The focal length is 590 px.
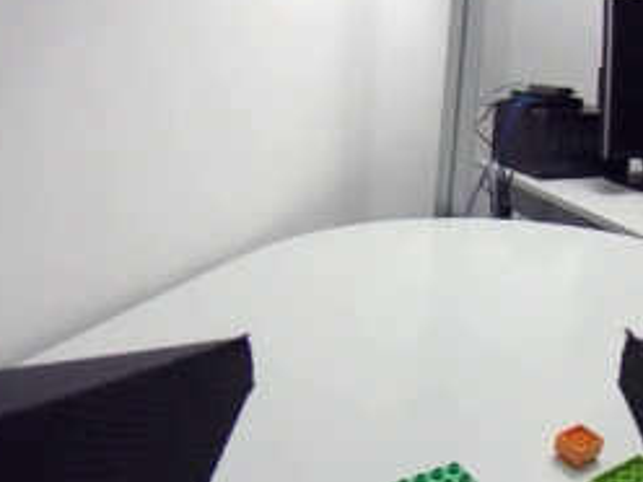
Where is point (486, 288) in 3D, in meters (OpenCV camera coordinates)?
(0.241, 0.073, 0.846)

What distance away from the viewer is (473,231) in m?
1.104

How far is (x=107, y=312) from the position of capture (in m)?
0.761

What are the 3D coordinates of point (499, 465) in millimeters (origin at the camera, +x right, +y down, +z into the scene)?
(149, 200, 476)

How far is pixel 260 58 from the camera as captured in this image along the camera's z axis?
0.932m

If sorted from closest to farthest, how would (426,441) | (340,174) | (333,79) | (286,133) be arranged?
(426,441)
(286,133)
(333,79)
(340,174)

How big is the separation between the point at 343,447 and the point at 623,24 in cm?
123.5

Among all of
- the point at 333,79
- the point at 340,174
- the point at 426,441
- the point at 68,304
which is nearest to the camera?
the point at 426,441

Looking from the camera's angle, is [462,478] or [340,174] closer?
[462,478]

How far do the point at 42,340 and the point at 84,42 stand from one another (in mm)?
357

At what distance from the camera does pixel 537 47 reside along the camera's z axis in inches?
85.67

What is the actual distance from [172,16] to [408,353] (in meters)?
0.535

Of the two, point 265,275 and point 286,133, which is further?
point 286,133

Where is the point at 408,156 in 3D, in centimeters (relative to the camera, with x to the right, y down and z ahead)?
(22.2, -21.7, 149.5)

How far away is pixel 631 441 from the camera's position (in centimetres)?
48.1

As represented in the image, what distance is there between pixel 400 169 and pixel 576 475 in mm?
1087

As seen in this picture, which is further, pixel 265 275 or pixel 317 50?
pixel 317 50

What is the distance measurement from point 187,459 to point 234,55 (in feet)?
2.840

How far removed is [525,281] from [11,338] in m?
0.727

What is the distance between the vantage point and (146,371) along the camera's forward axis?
0.249 feet

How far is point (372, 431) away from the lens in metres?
0.534

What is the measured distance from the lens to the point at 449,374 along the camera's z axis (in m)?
0.625

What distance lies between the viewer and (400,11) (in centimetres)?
130.4
